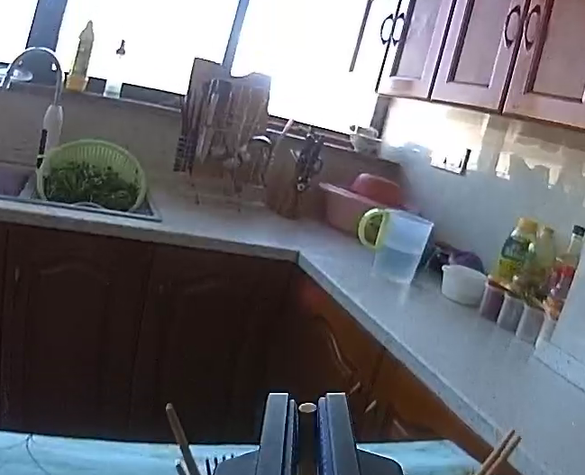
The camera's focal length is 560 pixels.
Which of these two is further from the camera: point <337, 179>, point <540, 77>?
Point <337, 179> sits farther back.

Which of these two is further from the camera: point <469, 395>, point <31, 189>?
Point <31, 189> sits farther back.

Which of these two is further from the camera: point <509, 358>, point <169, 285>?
Point <169, 285> sits farther back.

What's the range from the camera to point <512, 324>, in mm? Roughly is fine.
It's roughly 1161 millimeters from the lens.

